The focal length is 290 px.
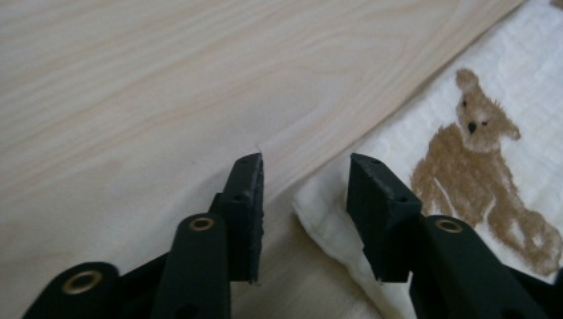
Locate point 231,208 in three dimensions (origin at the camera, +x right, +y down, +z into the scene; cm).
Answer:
(-1.2, 1.2, 7.2)

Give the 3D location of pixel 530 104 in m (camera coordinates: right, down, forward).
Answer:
(0.127, -0.028, 0.146)

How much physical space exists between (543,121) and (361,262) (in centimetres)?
12.3

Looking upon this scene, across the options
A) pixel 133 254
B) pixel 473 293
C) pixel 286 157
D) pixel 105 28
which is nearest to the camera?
pixel 473 293

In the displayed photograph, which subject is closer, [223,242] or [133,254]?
[223,242]

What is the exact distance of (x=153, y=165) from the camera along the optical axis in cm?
11.8

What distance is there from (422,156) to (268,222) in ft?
0.23

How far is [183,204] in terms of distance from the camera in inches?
4.43

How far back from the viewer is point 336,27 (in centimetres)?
15.8

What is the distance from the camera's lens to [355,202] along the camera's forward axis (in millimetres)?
91

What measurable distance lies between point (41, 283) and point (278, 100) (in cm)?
11.3

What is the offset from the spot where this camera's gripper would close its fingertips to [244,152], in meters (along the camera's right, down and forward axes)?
(-0.025, -0.011, 0.010)

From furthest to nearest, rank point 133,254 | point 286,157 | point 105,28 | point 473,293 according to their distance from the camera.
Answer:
point 105,28
point 286,157
point 133,254
point 473,293

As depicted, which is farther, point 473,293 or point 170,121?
point 170,121

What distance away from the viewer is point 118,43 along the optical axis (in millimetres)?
142

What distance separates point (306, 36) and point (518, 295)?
140mm

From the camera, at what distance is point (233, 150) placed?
12.3cm

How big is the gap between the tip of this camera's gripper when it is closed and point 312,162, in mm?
13

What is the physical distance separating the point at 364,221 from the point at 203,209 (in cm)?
6.1

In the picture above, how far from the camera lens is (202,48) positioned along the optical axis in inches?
5.70

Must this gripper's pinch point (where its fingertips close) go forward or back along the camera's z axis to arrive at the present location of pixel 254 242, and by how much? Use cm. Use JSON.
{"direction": "back", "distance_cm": 3.8}

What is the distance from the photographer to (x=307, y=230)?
0.361ft

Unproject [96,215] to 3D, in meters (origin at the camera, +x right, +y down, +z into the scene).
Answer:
(-0.070, 0.021, 0.108)

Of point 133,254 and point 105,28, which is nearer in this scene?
point 133,254

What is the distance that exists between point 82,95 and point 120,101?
0.02 meters

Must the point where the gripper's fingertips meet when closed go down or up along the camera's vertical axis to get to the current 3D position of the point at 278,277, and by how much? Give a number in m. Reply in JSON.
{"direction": "down", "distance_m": 0.035}

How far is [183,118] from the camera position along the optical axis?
0.13m
